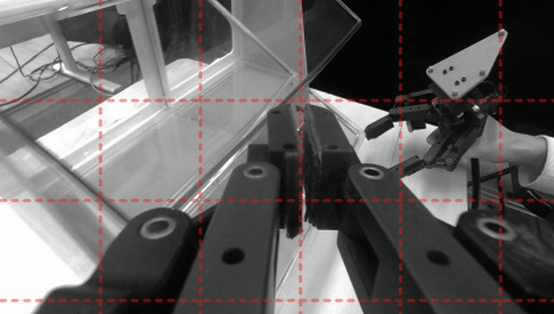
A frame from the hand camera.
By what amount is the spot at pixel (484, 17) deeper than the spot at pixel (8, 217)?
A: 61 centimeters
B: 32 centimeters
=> A: 61 centimeters
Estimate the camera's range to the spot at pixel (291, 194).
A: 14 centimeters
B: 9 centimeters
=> B: 9 centimeters
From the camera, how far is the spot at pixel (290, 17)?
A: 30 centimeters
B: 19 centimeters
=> A: 30 centimeters
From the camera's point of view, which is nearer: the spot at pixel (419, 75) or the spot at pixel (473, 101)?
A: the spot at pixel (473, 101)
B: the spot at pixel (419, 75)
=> A: the spot at pixel (473, 101)
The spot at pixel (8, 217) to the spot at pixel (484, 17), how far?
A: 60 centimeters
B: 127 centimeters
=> B: 127 centimeters
